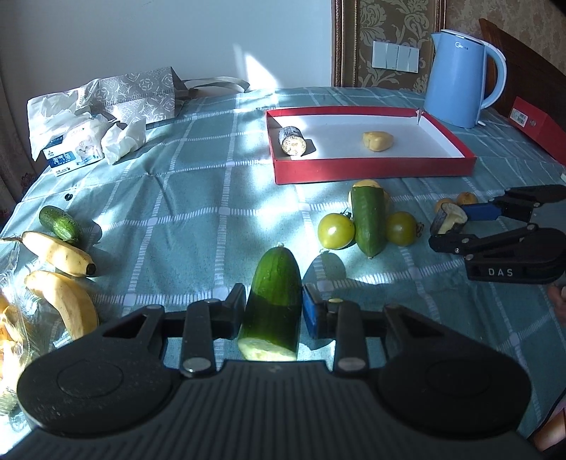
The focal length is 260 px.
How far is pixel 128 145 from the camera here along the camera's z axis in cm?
40.5

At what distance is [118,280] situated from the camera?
0.23 meters

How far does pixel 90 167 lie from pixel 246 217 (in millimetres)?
357

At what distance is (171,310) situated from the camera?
0.20 m

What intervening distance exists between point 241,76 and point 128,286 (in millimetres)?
748

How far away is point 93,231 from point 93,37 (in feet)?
2.50

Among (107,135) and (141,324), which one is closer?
(141,324)

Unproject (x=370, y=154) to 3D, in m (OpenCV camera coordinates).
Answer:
(0.143, -0.104, 0.367)

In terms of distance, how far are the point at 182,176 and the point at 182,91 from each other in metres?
0.40

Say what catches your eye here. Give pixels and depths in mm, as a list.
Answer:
- tissue pack (71, 156): 387 mm
- desk (198, 198): 307 mm
- red tray (371, 170): 312 mm
- small whole cucumber (59, 224): 252 mm
- bananas (58, 253): 214 mm
- blue kettle (460, 78): 420 mm

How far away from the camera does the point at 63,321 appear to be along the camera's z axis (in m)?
0.18

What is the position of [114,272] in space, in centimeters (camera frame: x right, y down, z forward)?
(-16.5, 5.0, 23.3)

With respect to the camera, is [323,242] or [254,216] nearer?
[323,242]

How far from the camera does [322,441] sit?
0.04 m

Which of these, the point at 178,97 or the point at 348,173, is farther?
the point at 178,97

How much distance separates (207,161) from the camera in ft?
1.22

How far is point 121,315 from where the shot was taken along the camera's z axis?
200 mm

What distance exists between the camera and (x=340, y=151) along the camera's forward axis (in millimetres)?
373
